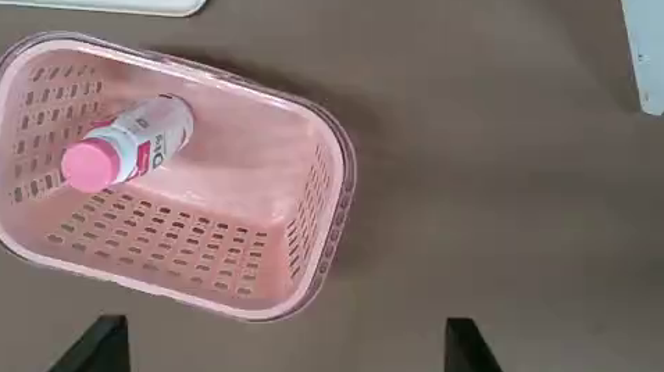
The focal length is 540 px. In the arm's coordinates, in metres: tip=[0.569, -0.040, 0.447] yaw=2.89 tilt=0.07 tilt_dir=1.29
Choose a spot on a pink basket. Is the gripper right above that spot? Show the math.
Pink basket: pixel (228, 232)
Spot straight below the gripper: (319, 117)
Offset right in the image: about -0.099 m
Offset up in the image: about -0.120 m
Image right, in the arm's axes = (cos(yaw), sin(yaw)) = (cos(2.89), sin(2.89)) = (-0.969, 0.249)
Image up, in the arm's axes = (-sin(yaw), cos(yaw)) = (-0.249, -0.969)
Move = offset right * image right + offset up * image up = -0.099 * (-0.969, 0.249) + (-0.120) * (-0.249, -0.969) = (0.126, 0.092) m
Target = tip + move = (0.569, -0.040) + (0.126, 0.092) = (0.695, 0.052) m
Length of the move = sqrt(0.126^2 + 0.092^2) = 0.156 m
Lined up (within 0.02 m)? 0.156 >= 0.02, so no
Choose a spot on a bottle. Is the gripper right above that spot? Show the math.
Bottle: pixel (129, 143)
Spot straight below the gripper: (319, 117)
Offset right in the image: about -0.147 m
Offset up in the image: about 0.004 m
Image right, in the arm's axes = (cos(yaw), sin(yaw)) = (cos(2.89), sin(2.89)) = (-0.969, 0.249)
Image up, in the arm's axes = (-sin(yaw), cos(yaw)) = (-0.249, -0.969)
Move = offset right * image right + offset up * image up = -0.147 * (-0.969, 0.249) + 0.004 * (-0.249, -0.969) = (0.141, -0.040) m
Target = tip + move = (0.569, -0.040) + (0.141, -0.040) = (0.710, -0.080) m
Length of the move = sqrt(0.141^2 + (-0.040)^2) = 0.147 m
Lined up (within 0.02 m)? 0.147 >= 0.02, so no
